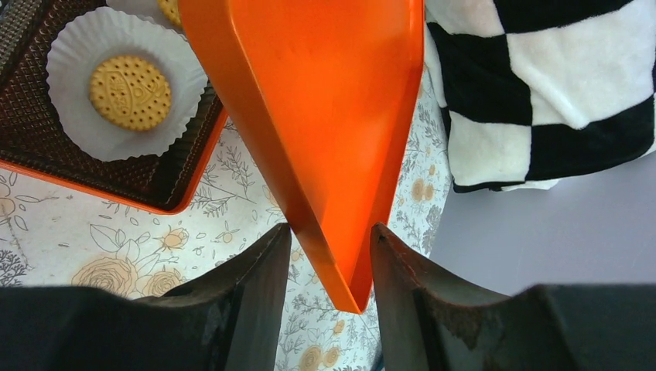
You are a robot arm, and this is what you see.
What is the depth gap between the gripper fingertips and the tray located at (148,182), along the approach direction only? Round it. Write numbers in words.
three inches
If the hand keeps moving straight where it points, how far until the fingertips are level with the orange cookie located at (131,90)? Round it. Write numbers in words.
four inches
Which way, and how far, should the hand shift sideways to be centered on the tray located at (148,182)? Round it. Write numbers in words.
left: five inches
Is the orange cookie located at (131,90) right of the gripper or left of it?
left
